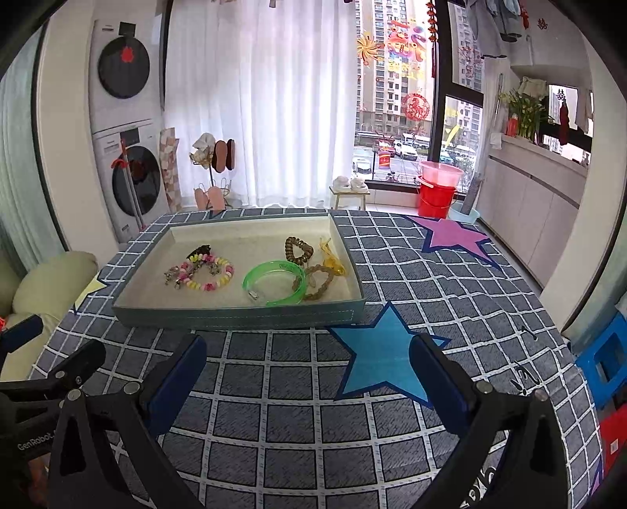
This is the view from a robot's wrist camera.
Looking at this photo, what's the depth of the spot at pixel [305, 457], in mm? 137 millimetres.
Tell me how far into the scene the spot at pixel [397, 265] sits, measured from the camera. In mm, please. 333 millimetres.
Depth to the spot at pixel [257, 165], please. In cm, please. 176.9 centimetres.
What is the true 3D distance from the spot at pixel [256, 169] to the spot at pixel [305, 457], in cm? 192.8 centimetres.
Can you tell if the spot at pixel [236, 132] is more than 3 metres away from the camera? No.
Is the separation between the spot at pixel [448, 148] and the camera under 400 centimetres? Yes.
